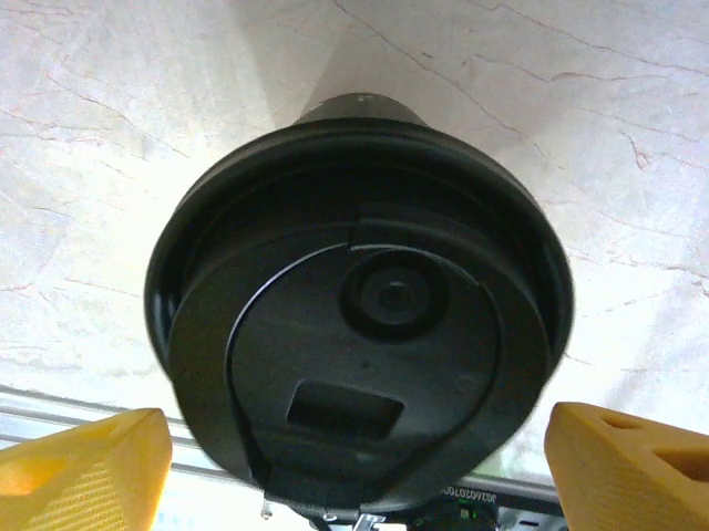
the surface at (305, 93) distance from viewpoint: 17 centimetres
the surface at (367, 356) distance from viewpoint: 8 centimetres
the surface at (209, 58) distance from viewpoint: 16 centimetres
